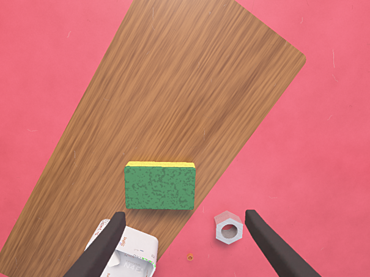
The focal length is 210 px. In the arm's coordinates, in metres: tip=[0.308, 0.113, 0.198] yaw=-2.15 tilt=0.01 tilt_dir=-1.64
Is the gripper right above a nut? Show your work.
Nut: pixel (229, 233)
Where the gripper would land: (181, 170)
Offset right in the picture ≈ 0.073 m
Offset up in the picture ≈ -0.110 m
Picture right, in the arm's axes = (cos(yaw), sin(yaw)) = (cos(-2.15), sin(-2.15)) = (-0.547, -0.837)
Picture up, in the arm's axes = (-sin(yaw), cos(yaw)) = (0.837, -0.547)
Move = offset right · picture right + offset up · picture up = 0.073 · (-0.547, -0.837) + (-0.110) · (0.837, -0.547) = (-0.132, -0.001) m
Goal = tip + move = (0.308, 0.113) + (-0.132, -0.001) = (0.176, 0.112) m
Length of the move = √((-0.132)² + (-0.001)²) = 0.132 m
Lined up (within 0.02 m)? 0.132 ≥ 0.02, so no
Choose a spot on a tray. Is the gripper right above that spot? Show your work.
Tray: pixel (130, 266)
Where the gripper would land: (181, 170)
Offset right in the picture ≈ -0.086 m
Offset up in the picture ≈ -0.171 m
Picture right, in the arm's axes = (cos(yaw), sin(yaw)) = (cos(-2.15), sin(-2.15)) = (-0.547, -0.837)
Picture up, in the arm's axes = (-sin(yaw), cos(yaw)) = (0.837, -0.547)
Move = offset right · picture right + offset up · picture up = -0.086 · (-0.547, -0.837) + (-0.171) · (0.837, -0.547) = (-0.096, 0.166) m
Goal = tip + move = (0.308, 0.113) + (-0.096, 0.166) = (0.212, 0.279) m
Length of the move = √((-0.096)² + 0.166²) = 0.192 m
Lined up (within 0.02 m)? 0.192 ≥ 0.02, so no
